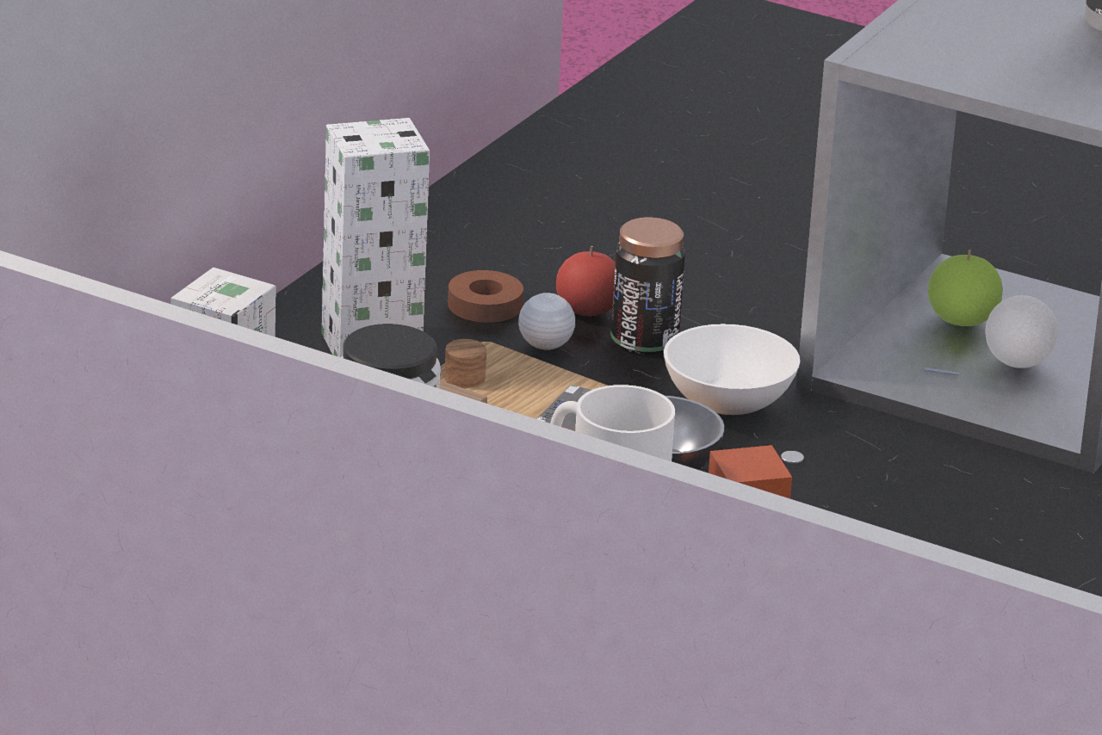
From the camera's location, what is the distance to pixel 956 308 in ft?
12.471

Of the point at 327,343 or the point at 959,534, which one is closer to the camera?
the point at 959,534

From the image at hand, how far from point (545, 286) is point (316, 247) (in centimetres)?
48.9

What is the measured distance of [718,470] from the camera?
3499 millimetres

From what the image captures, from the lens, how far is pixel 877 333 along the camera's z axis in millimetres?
3814

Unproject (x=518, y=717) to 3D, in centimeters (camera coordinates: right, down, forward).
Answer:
(-2.3, 25.1, 292.9)

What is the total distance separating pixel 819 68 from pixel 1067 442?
848 mm

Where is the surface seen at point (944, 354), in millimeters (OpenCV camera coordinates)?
(365, -12, 3784)

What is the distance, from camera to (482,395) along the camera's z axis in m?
3.564

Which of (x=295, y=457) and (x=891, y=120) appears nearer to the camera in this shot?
(x=295, y=457)

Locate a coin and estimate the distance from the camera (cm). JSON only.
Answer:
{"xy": [792, 457], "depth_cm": 362.5}

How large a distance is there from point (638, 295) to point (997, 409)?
1.131ft

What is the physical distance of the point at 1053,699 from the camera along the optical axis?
2691mm

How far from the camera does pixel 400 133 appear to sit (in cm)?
368.1

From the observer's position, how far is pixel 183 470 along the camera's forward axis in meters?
2.995

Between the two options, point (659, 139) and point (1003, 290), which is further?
point (659, 139)

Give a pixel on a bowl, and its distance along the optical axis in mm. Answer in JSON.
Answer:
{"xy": [731, 367], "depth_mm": 3746}

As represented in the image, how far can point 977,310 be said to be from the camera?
12.471 ft

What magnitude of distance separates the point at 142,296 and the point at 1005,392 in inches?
40.82
